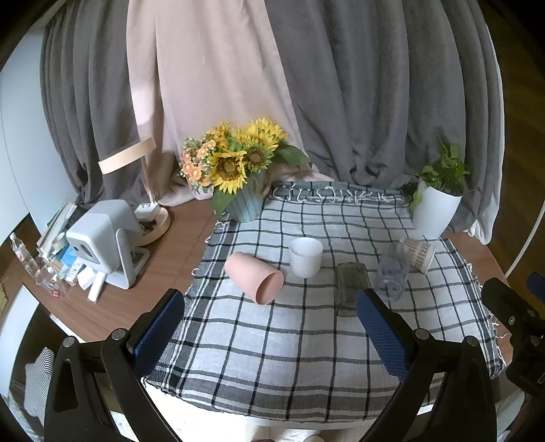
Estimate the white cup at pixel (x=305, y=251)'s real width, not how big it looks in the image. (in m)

0.061 m

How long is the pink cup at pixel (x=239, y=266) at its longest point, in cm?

11.9 cm

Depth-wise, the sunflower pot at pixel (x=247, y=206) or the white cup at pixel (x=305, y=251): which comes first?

The white cup

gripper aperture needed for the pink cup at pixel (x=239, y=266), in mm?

64 mm

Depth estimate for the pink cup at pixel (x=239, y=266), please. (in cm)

38.3 cm

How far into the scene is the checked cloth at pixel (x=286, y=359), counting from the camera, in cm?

29.1 cm

